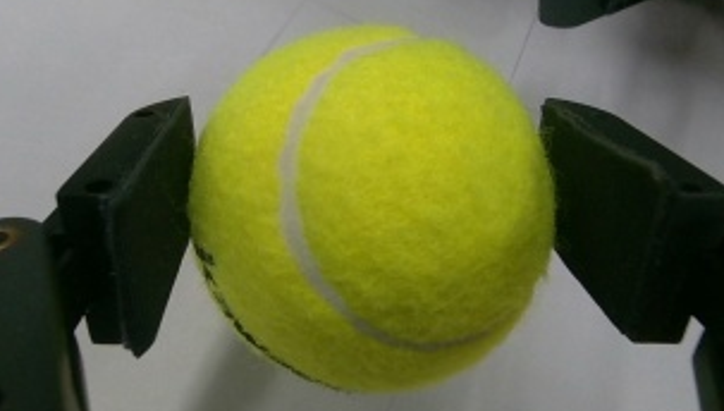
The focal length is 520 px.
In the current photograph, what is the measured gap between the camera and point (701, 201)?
7.6 centimetres

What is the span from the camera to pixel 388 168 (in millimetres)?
79

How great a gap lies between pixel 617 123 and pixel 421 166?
0.04 m

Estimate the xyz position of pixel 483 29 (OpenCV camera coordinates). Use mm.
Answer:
(54, -79, 231)

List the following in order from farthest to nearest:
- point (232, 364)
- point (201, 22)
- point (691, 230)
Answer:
point (201, 22) > point (232, 364) > point (691, 230)

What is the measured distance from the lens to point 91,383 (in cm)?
13.4

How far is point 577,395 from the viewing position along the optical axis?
168 mm

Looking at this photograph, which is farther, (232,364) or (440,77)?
(232,364)

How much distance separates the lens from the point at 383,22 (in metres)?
0.22

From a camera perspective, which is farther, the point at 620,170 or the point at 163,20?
the point at 163,20

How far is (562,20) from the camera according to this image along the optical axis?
0.609 ft

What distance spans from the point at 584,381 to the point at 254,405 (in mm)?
104

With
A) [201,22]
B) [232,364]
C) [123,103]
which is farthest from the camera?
[201,22]

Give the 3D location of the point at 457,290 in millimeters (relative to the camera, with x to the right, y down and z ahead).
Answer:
(15, 13, 82)

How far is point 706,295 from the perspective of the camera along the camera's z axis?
0.266 ft

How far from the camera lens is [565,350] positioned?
174 millimetres

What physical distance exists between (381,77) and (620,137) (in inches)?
1.71

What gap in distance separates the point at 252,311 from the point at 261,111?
0.03m

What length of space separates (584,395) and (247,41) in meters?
0.17

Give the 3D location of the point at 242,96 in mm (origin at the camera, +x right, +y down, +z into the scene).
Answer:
(-22, -20, 92)

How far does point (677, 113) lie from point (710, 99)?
25 millimetres

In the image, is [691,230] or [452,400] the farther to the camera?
[452,400]

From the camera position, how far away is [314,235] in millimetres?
80
